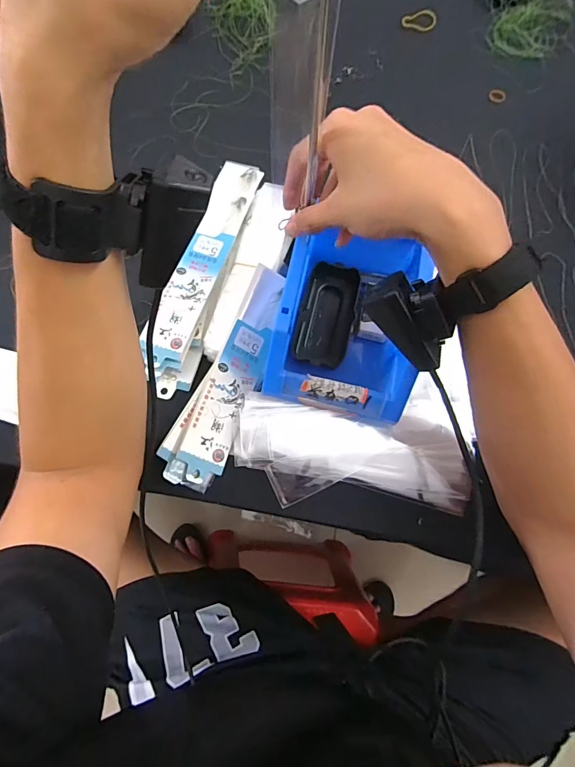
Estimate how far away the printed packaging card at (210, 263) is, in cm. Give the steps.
Endpoints: (245, 165), (155, 368)
Actual size ≈ 23.8 cm
Size in the image = sqrt((245 - 155)^2 + (368 - 165)^2) = 222 px
Focal length ≈ 390 px
Depth = focal length * actual size / size in the image = 390 * 23.8 / 222 = 41.8 cm
